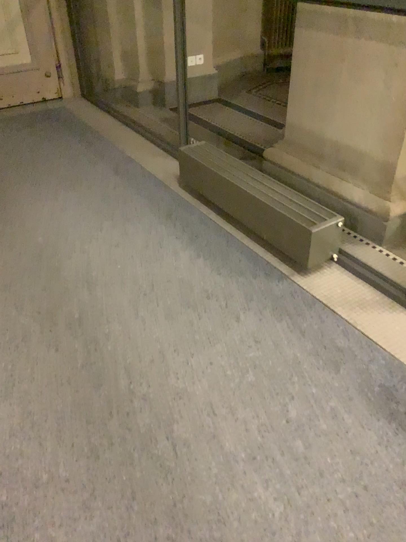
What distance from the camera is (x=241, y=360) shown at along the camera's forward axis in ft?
5.72

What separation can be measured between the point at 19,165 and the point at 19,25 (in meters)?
1.73

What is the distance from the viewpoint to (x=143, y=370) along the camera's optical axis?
171 centimetres

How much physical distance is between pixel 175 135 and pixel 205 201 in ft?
2.38

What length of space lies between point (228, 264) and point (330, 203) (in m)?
0.77

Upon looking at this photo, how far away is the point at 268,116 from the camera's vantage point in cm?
418

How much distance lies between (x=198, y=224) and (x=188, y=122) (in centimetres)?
169

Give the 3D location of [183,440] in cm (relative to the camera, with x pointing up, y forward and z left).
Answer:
(-57, 147, 6)

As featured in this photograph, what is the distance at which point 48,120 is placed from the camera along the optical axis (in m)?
4.16

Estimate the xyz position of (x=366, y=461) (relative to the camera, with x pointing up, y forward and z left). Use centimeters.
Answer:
(-61, 140, -51)

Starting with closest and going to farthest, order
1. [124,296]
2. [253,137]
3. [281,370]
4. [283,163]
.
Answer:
[281,370]
[124,296]
[283,163]
[253,137]

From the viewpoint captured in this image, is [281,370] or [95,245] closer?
[281,370]

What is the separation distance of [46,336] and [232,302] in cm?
81

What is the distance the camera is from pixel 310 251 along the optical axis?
2088mm

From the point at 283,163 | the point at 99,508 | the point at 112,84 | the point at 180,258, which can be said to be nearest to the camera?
the point at 99,508

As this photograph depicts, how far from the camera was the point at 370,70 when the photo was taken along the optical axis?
221 cm

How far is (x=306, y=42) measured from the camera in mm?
2510

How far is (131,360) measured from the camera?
1.75 m

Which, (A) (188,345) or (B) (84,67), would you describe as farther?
(B) (84,67)

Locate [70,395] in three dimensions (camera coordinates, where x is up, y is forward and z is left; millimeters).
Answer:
(-471, 1616, 477)

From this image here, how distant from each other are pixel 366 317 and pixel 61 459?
1.31 metres

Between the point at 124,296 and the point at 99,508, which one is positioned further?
the point at 124,296

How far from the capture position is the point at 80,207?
9.09 ft
